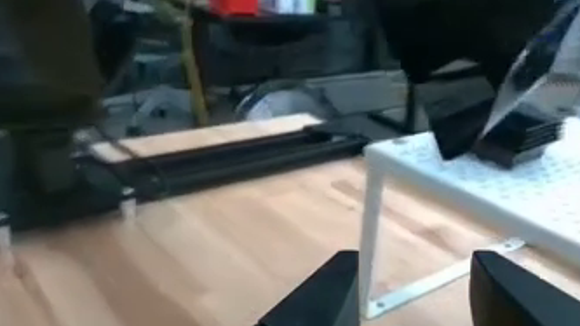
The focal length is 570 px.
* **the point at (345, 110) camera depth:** 401.7 centimeters
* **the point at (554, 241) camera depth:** 27.2 centimeters
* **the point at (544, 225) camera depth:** 27.8 centimeters
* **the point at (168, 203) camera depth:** 59.5 centimeters
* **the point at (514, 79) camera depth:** 16.0 centimeters
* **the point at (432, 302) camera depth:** 44.5 centimeters
